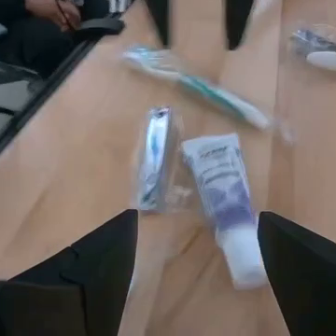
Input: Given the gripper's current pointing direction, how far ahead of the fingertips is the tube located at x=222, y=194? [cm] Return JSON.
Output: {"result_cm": 4.1}
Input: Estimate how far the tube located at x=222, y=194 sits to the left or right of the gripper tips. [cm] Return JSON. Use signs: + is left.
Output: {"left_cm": -1.2}
